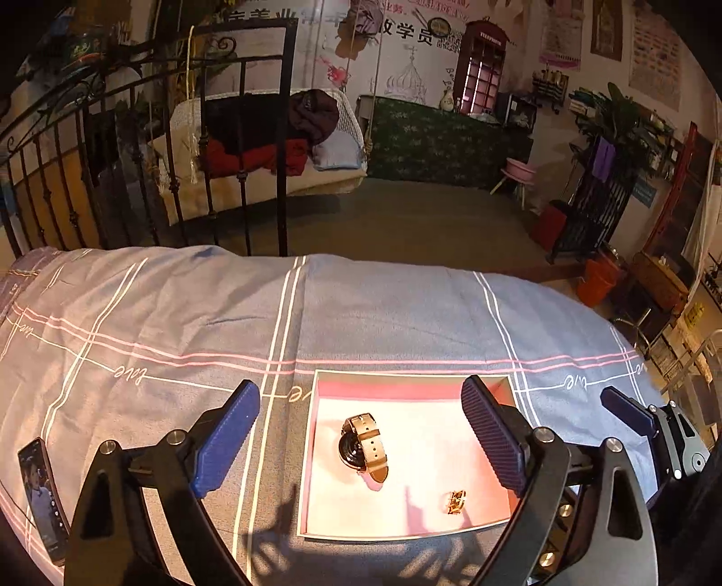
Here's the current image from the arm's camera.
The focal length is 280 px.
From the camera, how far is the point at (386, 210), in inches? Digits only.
71.6
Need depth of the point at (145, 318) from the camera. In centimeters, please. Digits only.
31.5
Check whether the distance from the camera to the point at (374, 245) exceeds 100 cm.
Yes.
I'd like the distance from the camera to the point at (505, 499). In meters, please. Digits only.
0.199
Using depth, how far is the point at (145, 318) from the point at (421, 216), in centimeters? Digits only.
178.3
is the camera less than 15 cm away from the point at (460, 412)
No.
